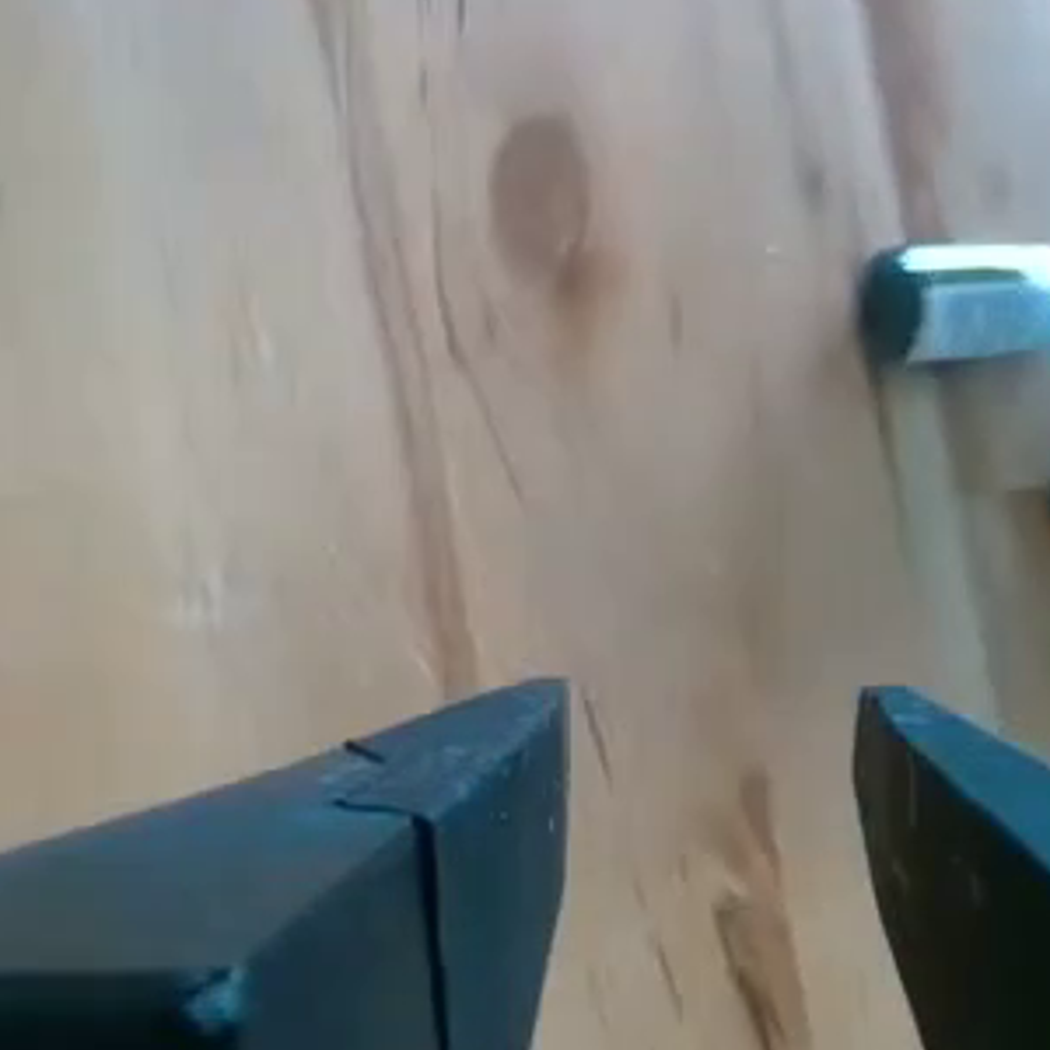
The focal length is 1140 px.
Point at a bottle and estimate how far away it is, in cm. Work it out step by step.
Position in the image: (967, 302)
Endpoints: (999, 246), (999, 355)
Span in pixels = 355 − 246 = 109 px
Real span ≈ 1.8 cm
Distance from the camera = focal length × real span ÷ span in pixels = 1140 × 1.8 ÷ 109 = 18.8 cm
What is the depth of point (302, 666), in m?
0.167
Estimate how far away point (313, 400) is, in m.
0.170
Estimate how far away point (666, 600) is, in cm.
18.3
